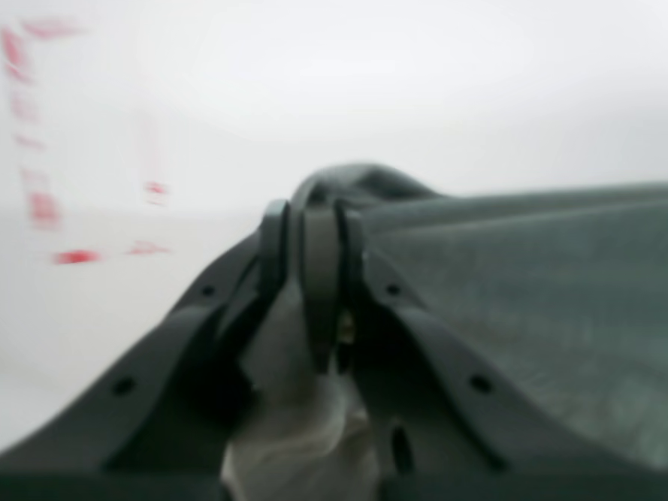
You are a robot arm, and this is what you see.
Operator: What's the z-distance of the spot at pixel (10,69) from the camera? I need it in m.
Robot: 0.287 m
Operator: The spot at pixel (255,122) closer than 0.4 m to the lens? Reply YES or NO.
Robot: YES
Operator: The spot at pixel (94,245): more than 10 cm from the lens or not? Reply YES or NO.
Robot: YES
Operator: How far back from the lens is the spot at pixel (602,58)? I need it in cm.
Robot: 27.8 cm
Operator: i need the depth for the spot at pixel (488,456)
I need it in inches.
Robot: 2.1 in
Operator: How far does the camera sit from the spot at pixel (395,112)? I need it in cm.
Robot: 27.9 cm
